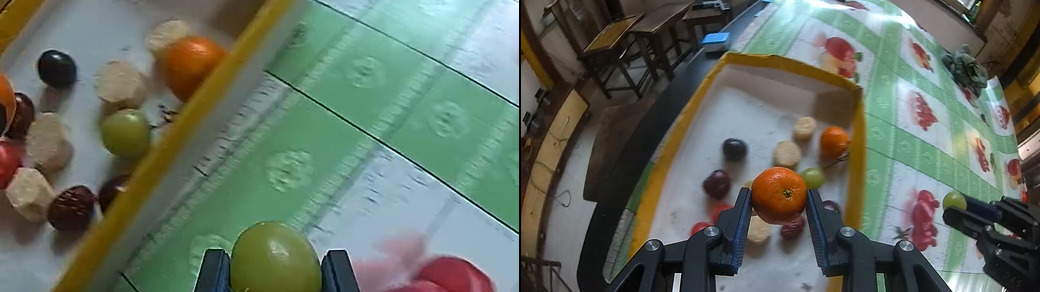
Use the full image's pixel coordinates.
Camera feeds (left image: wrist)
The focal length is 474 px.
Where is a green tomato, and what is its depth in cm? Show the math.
Position in the image: (276, 271)
Endpoints: (230, 272), (321, 272)
Apparent span = 321 − 230 = 91 px
Actual span ≈ 2.2 cm
Depth = focal length × actual span ÷ apparent span = 474 × 2.2 ÷ 91 = 11.5 cm
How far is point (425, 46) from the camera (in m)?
0.25
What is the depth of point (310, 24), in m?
0.28
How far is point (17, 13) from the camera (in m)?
0.30
